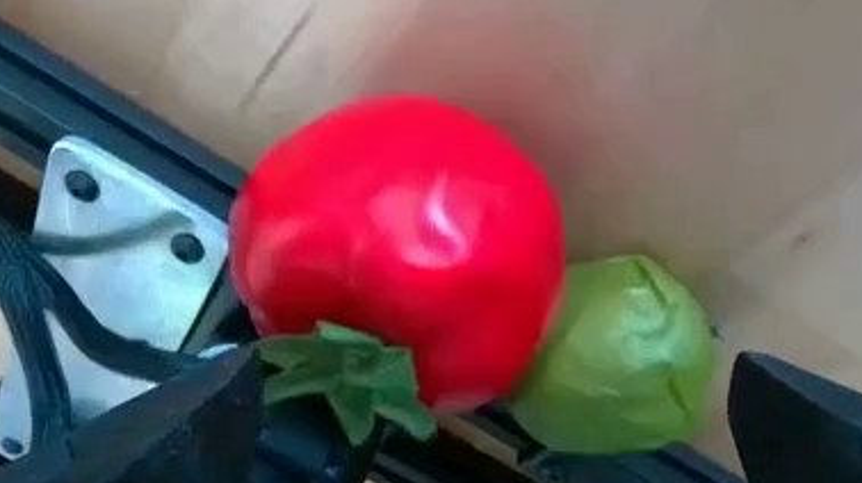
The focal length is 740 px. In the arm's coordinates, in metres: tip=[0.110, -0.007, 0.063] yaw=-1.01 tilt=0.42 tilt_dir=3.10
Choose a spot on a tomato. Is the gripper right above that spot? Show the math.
Tomato: pixel (397, 219)
Spot straight below the gripper: (515, 213)
Offset right in the picture ≈ -0.021 m
Offset up in the picture ≈ 0.001 m
Picture right, in the arm's axes = (cos(yaw), sin(yaw)) = (cos(-1.01), sin(-1.01)) = (0.532, -0.847)
Picture up, in the arm's axes = (-sin(yaw), cos(yaw)) = (0.847, 0.532)
Move = offset right × picture right + offset up × picture up = -0.021 × (0.532, -0.847) + 0.001 × (0.847, 0.532) = (-0.010, 0.018) m
Target = tip + move = (0.110, -0.007) + (-0.010, 0.018) = (0.100, 0.011) m
Length of the move = √((-0.010)² + 0.018²) = 0.021 m
Lined up (within 0.02 m)? 0.021 ≥ 0.02, so no
